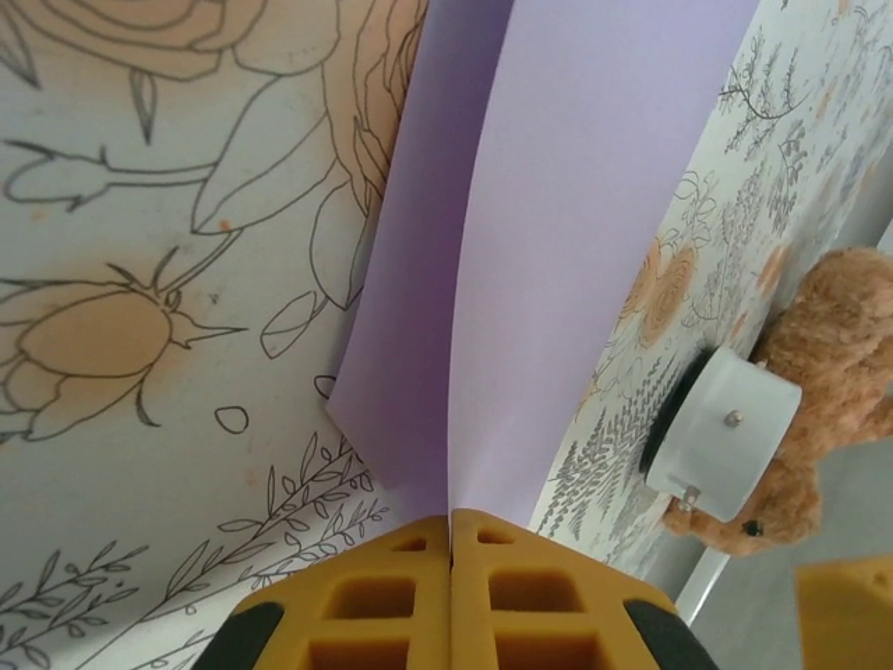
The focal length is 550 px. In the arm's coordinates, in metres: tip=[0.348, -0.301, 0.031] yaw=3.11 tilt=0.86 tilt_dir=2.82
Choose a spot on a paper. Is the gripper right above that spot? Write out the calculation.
Paper: at (586, 210)
Where the gripper would land: (379, 482)
Gap right in the image ≈ 0.062 m
Gap up in the image ≈ 0.033 m
Image right, in the arm's axes = (cos(yaw), sin(yaw)) = (cos(3.11), sin(3.11)) = (-1.000, 0.032)
Image up, in the arm's axes = (-sin(yaw), cos(yaw)) = (-0.032, -1.000)
Move = gap right × image right + gap up × image up = 0.062 × (-1.000, 0.032) + 0.033 × (-0.032, -1.000) = (-0.063, -0.031) m
Target = tip + move = (0.348, -0.301) + (-0.063, -0.031) = (0.285, -0.332) m
Distance to move = √((-0.063)² + (-0.031)²) = 0.070 m
Lined up (within 0.02 m)? 0.070 ≥ 0.02, so no
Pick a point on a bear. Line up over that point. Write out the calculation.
Bear: at (823, 363)
Where the gripper would land: (379, 482)
Gap right in the image ≈ 0.359 m
Gap up in the image ≈ -0.176 m (as if seen from straight overhead; perspective puts the point's pixel above the landing spot)
Image right, in the arm's axes = (cos(yaw), sin(yaw)) = (cos(3.11), sin(3.11)) = (-1.000, 0.032)
Image up, in the arm's axes = (-sin(yaw), cos(yaw)) = (-0.032, -1.000)
Move = gap right × image right + gap up × image up = 0.359 × (-1.000, 0.032) + (-0.176) × (-0.032, -1.000) = (-0.353, 0.187) m
Target = tip + move = (0.348, -0.301) + (-0.353, 0.187) = (-0.005, -0.114) m
Distance to move = √((-0.353)² + 0.187²) = 0.399 m
Lined up before moving (within 0.02 m)? 0.399 ≥ 0.02, so no
